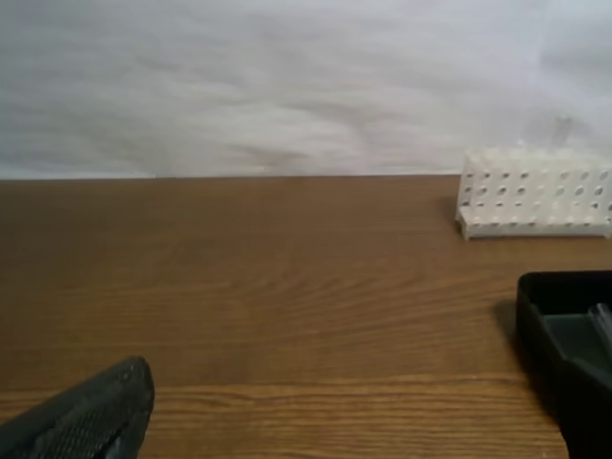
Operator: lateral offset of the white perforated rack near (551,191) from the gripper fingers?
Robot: 21.1cm right
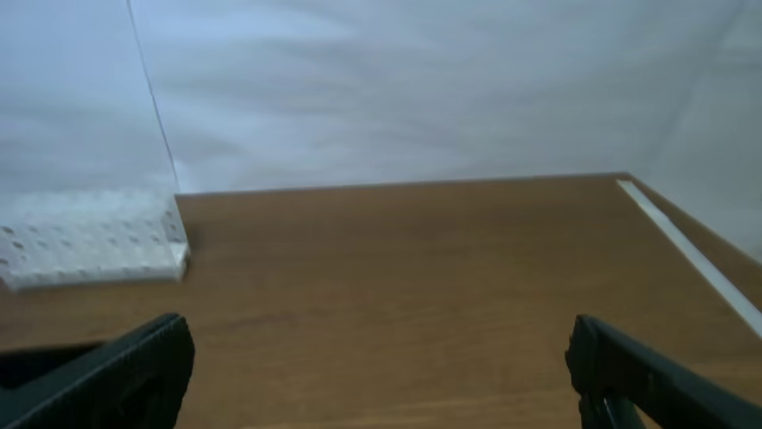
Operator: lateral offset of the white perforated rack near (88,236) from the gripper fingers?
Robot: 32.5cm left
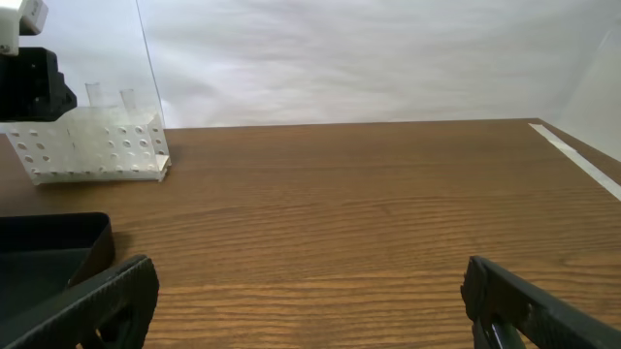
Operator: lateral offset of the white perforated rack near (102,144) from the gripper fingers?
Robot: 29.7cm left
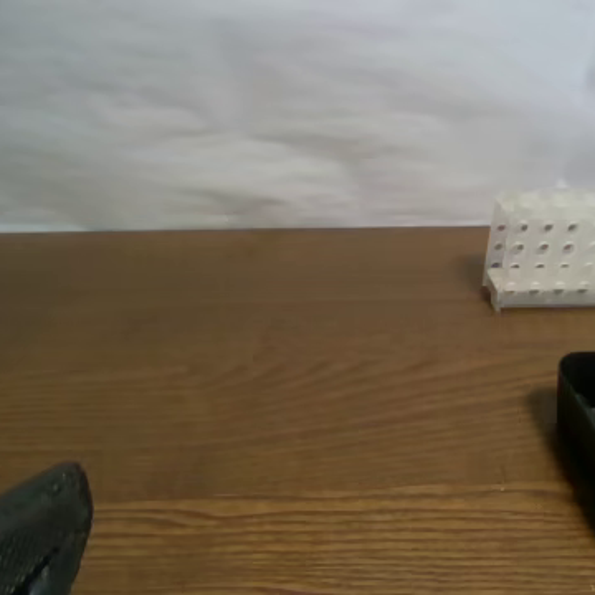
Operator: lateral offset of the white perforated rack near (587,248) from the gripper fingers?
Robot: 19.5cm right
